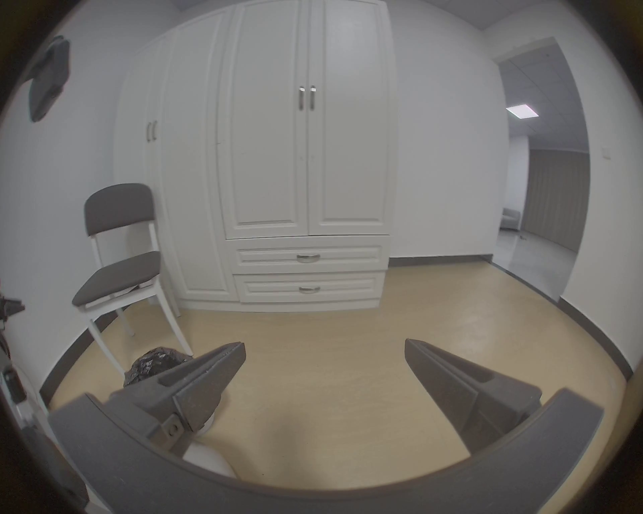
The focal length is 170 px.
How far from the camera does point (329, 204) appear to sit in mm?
742

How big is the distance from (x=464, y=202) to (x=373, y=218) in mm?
1253

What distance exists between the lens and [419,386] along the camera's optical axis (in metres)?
0.512

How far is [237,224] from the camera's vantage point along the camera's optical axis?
749 mm

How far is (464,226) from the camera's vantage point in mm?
1383

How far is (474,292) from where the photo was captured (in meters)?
1.047

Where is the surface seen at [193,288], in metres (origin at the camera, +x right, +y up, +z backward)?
(-0.751, -0.186, -0.870)

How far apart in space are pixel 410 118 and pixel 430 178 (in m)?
0.500

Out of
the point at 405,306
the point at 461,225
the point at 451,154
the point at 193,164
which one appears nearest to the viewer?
the point at 193,164

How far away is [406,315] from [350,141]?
0.937 m

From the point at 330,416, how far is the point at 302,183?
88.3 cm

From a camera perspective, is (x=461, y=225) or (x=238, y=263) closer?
(x=238, y=263)

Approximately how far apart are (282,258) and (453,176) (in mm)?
1551

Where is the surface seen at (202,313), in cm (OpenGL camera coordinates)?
(-72.8, -34.2, -91.2)

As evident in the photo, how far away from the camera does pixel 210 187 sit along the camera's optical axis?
0.674 meters

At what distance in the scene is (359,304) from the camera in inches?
38.01

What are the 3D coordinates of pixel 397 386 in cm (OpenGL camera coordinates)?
(28.7, -48.8, -53.0)

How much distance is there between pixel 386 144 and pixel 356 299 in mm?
789

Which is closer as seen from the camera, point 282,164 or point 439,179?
point 282,164

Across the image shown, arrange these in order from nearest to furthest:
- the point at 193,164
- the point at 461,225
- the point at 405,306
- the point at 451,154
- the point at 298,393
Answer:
the point at 298,393, the point at 193,164, the point at 405,306, the point at 451,154, the point at 461,225

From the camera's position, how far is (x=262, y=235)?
2.543 feet

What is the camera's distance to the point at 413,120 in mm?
1016
